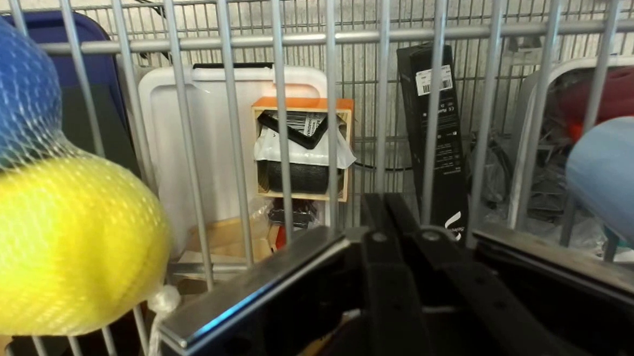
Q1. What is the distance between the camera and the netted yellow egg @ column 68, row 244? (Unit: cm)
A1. 12.6 cm

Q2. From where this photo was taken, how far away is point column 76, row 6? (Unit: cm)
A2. 80.1 cm

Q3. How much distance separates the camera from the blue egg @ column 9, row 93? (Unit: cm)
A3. 12.3 cm

